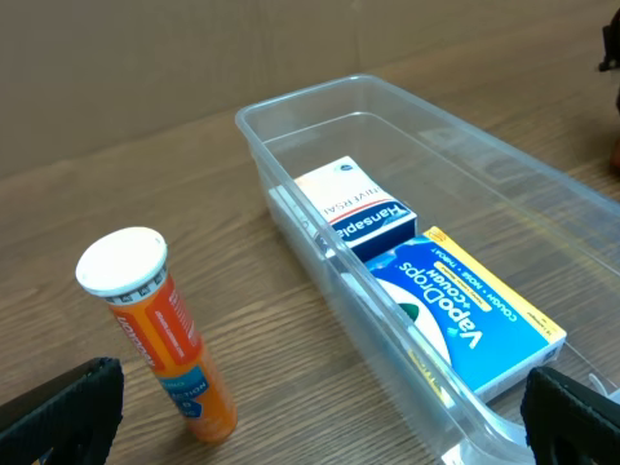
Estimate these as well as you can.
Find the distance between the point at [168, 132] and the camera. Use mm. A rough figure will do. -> 572 mm
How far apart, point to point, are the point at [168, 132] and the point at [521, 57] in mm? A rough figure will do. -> 526 mm
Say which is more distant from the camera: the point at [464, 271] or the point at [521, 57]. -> the point at [521, 57]
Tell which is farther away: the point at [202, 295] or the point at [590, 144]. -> the point at [590, 144]
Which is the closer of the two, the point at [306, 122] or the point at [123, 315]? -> the point at [123, 315]
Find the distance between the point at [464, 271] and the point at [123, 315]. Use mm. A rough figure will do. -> 146 mm
